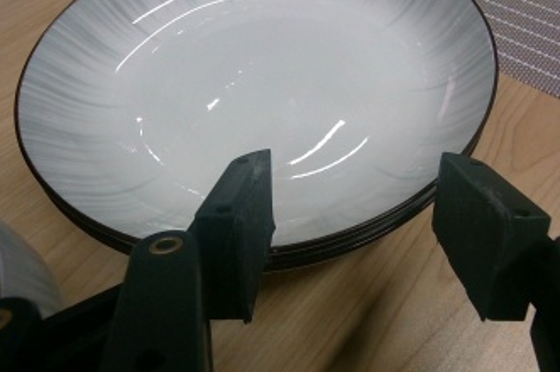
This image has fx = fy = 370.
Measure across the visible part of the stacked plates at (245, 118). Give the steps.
True size ≈ 15.8 cm
Opposite edges: (16, 118), (486, 118)
Size in the image = 486 − 16 = 470 px
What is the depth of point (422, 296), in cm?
12.7
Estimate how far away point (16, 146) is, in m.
0.170
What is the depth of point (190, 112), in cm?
16.1
